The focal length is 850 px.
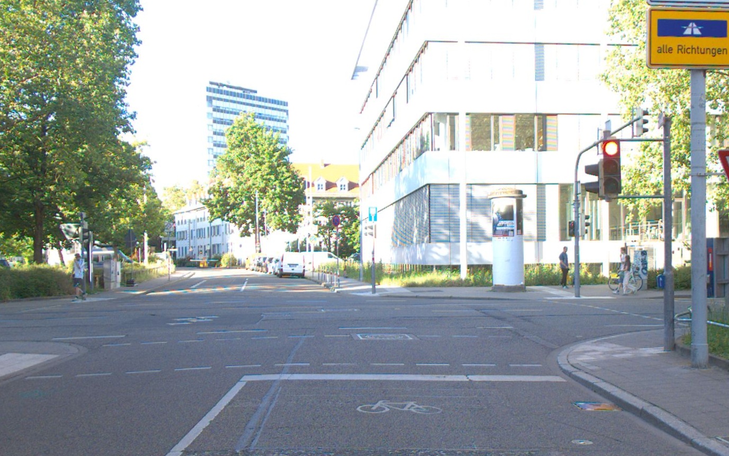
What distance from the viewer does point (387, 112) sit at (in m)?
67.0

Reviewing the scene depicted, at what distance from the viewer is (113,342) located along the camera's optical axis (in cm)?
1704

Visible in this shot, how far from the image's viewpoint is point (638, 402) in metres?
9.11

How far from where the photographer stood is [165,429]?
26.4 feet

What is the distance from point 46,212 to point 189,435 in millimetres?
44805

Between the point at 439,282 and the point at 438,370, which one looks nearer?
the point at 438,370

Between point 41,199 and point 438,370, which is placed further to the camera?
point 41,199

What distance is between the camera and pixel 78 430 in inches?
323

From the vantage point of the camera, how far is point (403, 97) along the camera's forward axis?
57.6m

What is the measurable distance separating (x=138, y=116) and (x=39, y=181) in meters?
6.14

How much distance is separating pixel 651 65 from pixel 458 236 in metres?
36.5

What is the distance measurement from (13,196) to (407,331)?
112 feet

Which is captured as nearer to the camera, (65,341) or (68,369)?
(68,369)

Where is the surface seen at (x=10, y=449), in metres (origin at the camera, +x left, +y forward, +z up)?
(3.06, 7.51, -1.83)

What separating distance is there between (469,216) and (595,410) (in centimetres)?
3843

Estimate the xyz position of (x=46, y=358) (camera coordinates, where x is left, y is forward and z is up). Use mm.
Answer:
(5426, 14818, -2135)

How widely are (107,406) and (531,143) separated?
145 ft

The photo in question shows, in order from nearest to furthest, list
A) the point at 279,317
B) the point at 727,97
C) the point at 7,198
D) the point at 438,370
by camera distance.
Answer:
the point at 438,370 → the point at 279,317 → the point at 727,97 → the point at 7,198

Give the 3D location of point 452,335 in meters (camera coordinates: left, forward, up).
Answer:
(-1.74, 16.69, -2.02)

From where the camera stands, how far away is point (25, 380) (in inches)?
486

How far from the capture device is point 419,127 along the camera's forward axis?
5095cm

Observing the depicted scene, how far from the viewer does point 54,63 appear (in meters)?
33.3

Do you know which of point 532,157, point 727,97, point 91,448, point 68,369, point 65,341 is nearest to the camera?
point 91,448
